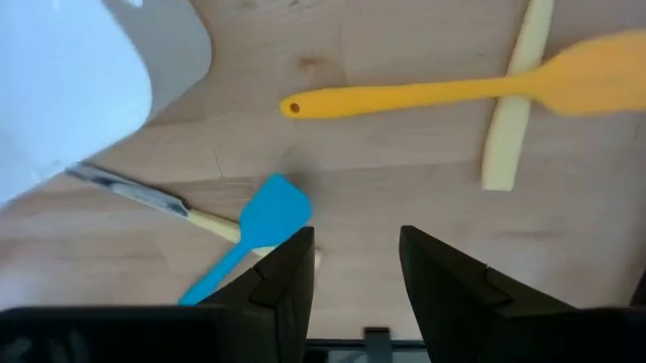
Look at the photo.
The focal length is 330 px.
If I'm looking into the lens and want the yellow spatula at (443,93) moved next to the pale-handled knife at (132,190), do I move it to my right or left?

right

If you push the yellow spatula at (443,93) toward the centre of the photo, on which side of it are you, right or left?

right

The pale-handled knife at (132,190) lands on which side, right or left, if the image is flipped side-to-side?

right

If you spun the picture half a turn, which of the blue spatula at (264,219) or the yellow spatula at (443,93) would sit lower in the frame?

the yellow spatula

